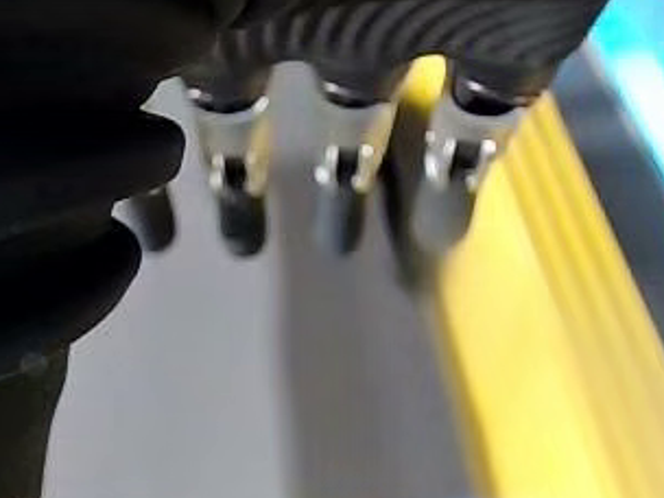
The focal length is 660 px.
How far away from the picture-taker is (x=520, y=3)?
3.65 inches

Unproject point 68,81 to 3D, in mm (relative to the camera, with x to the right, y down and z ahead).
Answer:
(-22, -14, 56)

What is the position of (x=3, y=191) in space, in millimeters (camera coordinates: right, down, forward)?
(-27, -5, 52)

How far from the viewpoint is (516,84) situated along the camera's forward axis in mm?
124

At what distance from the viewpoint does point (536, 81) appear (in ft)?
0.409

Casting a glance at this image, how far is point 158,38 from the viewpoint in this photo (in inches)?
2.36

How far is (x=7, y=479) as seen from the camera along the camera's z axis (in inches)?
2.80

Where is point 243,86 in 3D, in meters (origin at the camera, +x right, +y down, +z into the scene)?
(-0.017, -0.031, 0.130)

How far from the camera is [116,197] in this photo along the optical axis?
63 millimetres

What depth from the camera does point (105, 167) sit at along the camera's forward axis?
0.060m

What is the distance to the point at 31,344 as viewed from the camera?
0.198ft

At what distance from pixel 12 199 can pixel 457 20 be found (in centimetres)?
6.7

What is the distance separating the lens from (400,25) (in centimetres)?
9.6

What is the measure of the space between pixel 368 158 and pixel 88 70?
0.399 ft
